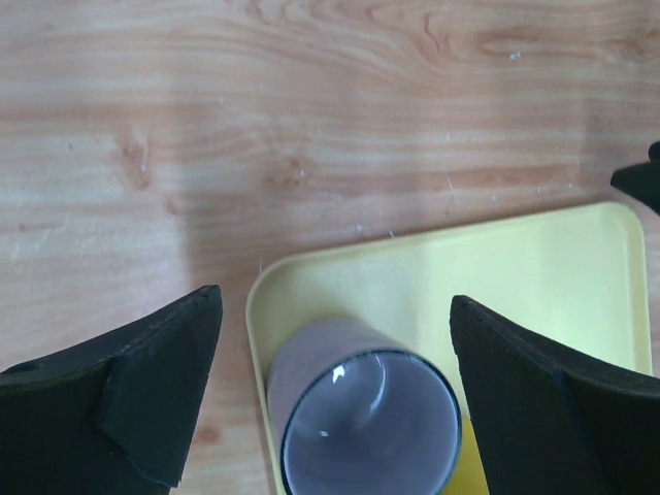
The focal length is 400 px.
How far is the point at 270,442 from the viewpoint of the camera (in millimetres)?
255

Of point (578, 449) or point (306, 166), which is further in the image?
point (306, 166)

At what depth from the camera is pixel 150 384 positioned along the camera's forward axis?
95mm

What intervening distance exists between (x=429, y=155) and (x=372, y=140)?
0.04 metres

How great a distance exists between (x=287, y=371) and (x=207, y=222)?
0.326ft

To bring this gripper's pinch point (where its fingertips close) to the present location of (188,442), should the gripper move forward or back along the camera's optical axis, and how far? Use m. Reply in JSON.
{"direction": "back", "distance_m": 0.029}

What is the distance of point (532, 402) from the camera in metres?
0.09

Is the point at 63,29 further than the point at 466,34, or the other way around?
the point at 466,34

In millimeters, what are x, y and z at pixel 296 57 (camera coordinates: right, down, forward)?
(-25, -120, 247)

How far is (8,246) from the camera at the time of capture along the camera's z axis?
0.21 metres

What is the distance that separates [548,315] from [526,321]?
20 millimetres

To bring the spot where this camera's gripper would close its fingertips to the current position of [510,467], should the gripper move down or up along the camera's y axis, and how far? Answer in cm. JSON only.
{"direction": "down", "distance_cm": 3.4}

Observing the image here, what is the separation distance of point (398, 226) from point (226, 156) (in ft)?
0.39

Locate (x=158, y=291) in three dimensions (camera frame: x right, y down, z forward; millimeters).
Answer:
(-104, 23, 235)

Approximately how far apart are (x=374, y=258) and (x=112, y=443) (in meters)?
0.20

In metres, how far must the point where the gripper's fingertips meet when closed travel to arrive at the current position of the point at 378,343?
0.05

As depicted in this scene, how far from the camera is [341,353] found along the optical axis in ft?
0.62

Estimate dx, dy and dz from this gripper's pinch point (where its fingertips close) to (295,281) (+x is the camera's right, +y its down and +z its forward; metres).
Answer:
(-0.025, 0.000, 0.104)

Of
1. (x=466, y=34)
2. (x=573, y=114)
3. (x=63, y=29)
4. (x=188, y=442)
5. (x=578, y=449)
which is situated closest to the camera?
(x=578, y=449)

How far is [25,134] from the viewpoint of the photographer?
21.2 cm

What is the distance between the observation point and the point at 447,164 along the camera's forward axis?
10.97 inches

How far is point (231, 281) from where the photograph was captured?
24.6 centimetres

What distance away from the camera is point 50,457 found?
0.212 feet

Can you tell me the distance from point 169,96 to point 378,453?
23.7 cm

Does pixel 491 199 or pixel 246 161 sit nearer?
pixel 246 161

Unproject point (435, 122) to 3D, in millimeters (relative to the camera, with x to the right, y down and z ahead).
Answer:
(68, -88, 274)

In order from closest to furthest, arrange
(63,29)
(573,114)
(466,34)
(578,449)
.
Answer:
(578,449) < (63,29) < (466,34) < (573,114)
